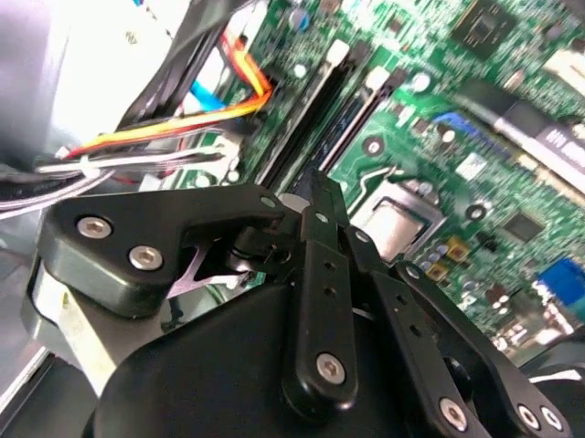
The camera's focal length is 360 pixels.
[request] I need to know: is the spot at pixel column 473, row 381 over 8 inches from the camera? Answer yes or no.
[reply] No
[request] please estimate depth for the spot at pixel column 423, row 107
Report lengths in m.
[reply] 0.182 metres
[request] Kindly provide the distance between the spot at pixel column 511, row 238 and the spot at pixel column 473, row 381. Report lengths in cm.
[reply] 15.3 centimetres
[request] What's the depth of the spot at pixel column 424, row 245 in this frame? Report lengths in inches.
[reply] 8.7 inches
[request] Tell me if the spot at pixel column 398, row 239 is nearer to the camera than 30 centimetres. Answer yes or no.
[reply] Yes
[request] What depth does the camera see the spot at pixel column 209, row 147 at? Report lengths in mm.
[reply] 169 millimetres
